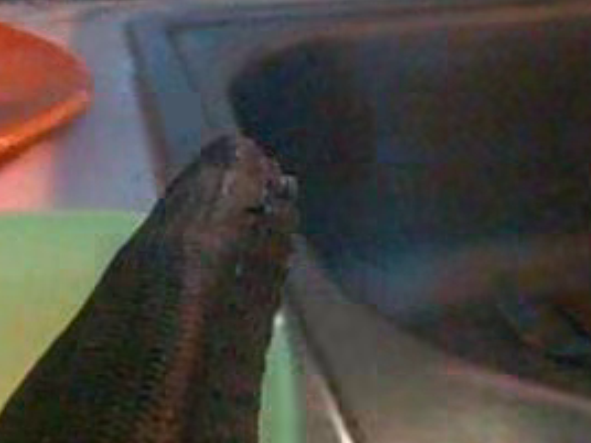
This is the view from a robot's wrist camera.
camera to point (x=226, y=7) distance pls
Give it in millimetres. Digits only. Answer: 492
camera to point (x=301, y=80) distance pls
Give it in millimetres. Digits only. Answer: 457
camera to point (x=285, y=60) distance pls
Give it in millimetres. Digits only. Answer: 448
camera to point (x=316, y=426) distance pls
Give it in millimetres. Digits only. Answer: 171
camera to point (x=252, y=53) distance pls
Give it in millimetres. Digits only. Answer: 433
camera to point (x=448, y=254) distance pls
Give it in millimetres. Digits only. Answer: 529
